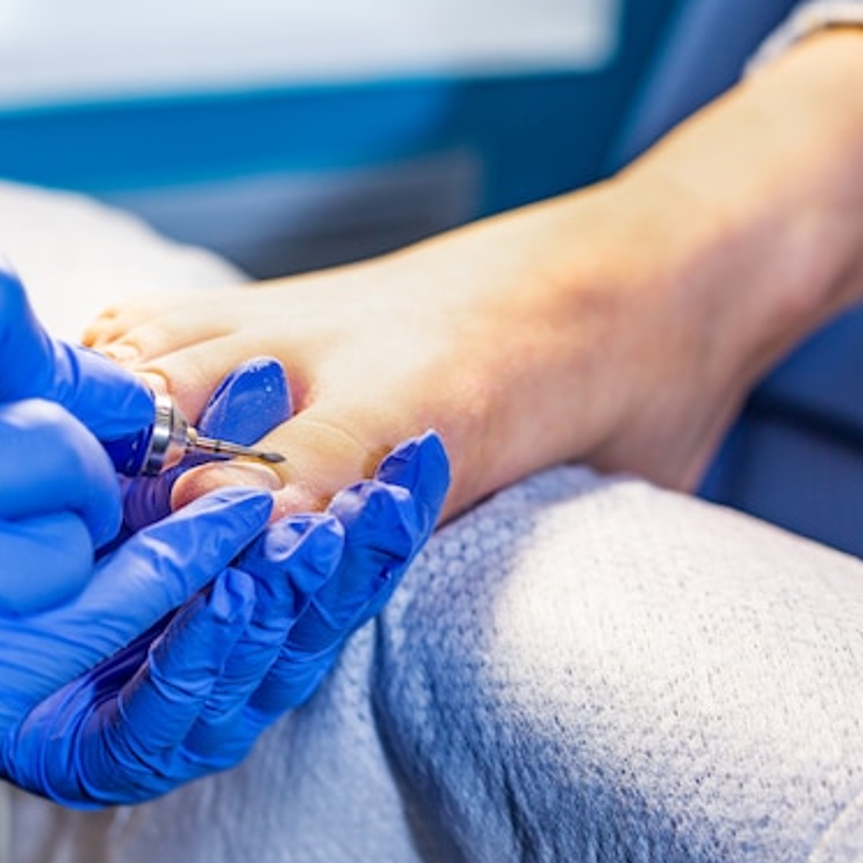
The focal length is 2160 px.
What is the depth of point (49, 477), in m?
0.487
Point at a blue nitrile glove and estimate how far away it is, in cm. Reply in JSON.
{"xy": [253, 667], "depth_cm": 53.6}
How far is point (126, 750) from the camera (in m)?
0.547
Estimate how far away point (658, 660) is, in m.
0.532
